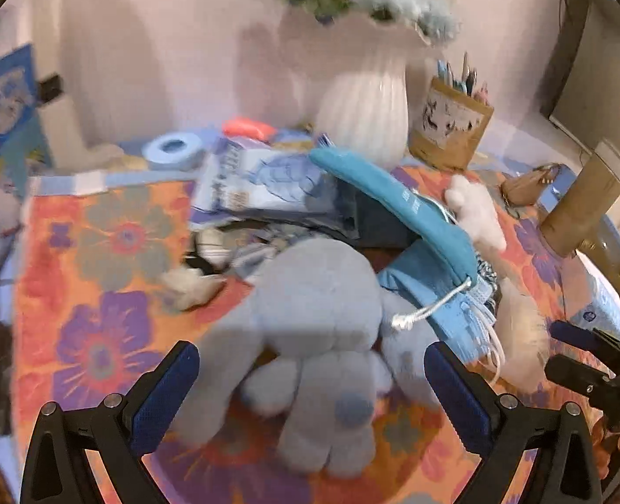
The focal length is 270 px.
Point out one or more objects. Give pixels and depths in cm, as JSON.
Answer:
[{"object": "white plush", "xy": [475, 213], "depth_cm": 24.0}, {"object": "teal drawstring pouch", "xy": [396, 209], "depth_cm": 13.8}, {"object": "pale blue plush rabbit", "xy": [313, 323], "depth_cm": 12.6}, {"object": "tape roll", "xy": [172, 149], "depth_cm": 26.8}]

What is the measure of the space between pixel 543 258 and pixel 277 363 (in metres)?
0.38

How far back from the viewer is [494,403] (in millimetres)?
61

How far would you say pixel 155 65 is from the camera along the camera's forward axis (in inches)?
9.14

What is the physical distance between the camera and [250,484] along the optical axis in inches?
4.08

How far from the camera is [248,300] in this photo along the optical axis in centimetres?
13.6

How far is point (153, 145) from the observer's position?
256 mm

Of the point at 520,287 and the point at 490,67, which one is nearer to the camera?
the point at 520,287

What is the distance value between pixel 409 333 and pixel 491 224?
0.18 meters

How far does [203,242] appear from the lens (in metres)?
0.17

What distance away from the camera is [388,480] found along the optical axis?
11.3cm

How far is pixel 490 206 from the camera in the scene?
0.25m

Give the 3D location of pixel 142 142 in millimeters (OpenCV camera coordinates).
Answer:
(-237, -158, 303)

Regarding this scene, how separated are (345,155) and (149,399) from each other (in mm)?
149

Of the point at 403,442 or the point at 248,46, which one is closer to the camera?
the point at 403,442

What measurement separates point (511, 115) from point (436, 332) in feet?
1.82

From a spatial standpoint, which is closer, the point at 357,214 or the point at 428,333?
the point at 428,333

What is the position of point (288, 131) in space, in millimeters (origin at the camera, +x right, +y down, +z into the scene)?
(-31, -171, 355)
